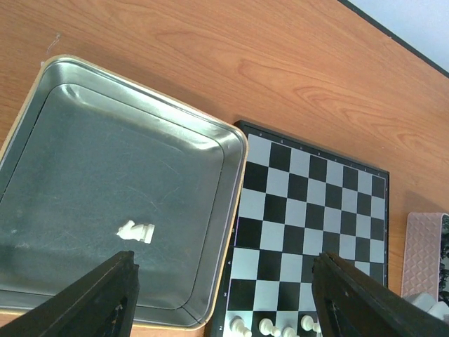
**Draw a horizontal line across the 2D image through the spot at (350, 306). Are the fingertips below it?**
No

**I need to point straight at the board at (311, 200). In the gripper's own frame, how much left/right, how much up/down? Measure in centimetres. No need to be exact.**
Right 11 cm, down 11 cm

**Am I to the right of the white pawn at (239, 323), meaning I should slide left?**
No

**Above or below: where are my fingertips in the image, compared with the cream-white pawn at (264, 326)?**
Above

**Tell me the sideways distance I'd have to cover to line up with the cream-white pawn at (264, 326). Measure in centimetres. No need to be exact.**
Right 4 cm

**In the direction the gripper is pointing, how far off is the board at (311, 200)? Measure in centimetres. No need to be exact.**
About 23 cm

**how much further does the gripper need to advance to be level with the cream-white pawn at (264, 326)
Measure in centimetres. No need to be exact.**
About 12 cm

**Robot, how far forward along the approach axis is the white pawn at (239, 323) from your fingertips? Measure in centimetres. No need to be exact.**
About 11 cm

